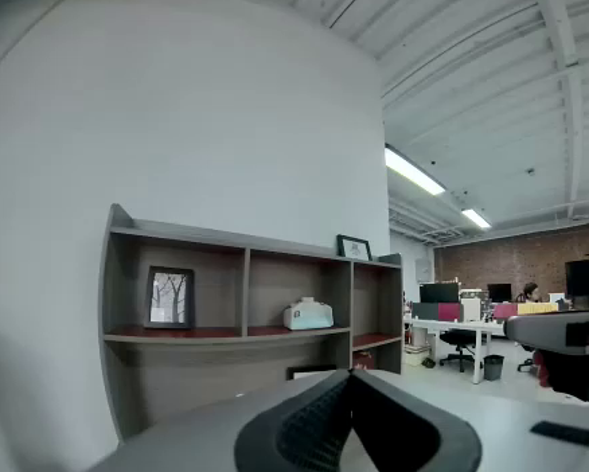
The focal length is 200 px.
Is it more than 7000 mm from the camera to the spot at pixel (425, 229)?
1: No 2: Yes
1: No
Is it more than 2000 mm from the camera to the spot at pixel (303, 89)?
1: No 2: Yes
1: No
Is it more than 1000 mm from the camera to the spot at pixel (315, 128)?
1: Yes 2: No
2: No
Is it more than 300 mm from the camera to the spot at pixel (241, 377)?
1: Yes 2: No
1: Yes
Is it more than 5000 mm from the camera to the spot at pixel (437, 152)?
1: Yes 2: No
2: No
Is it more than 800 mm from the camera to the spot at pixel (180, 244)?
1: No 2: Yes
1: No
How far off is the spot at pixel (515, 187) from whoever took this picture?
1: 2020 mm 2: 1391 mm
1: 2020 mm
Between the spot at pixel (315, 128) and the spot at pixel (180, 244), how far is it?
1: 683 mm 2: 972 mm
1: 683 mm
